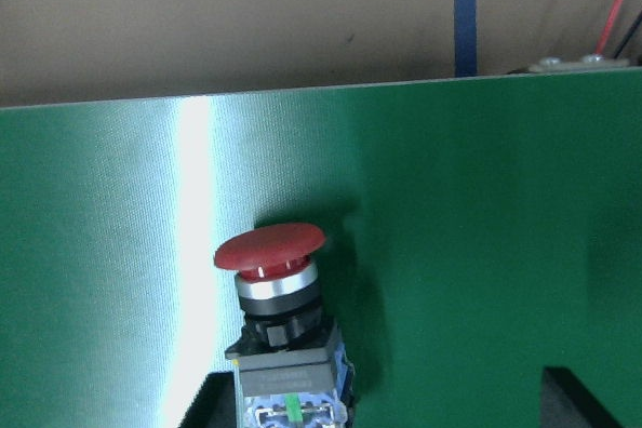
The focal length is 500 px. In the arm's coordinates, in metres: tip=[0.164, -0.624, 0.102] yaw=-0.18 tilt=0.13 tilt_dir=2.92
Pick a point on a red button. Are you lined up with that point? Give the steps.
Red button: pixel (265, 253)
Where the gripper would land: (390, 337)
Gap right in the image ≈ -0.038 m
Gap up in the image ≈ 0.041 m
Image right, in the arm's axes = (cos(yaw), sin(yaw)) = (cos(-0.18), sin(-0.18)) = (0.984, -0.179)
Image up, in the arm's axes = (-sin(yaw), cos(yaw)) = (0.179, 0.984)
Move = gap right × image right + gap up × image up = -0.038 × (0.984, -0.179) + 0.041 × (0.179, 0.984) = (-0.030, 0.047) m
New position = tip + move = (0.164, -0.624) + (-0.030, 0.047) = (0.134, -0.577) m
Distance to move = √((-0.030)² + 0.047²) = 0.056 m
Lined up (within 0.02 m)? 0.056 ≥ 0.02, so no
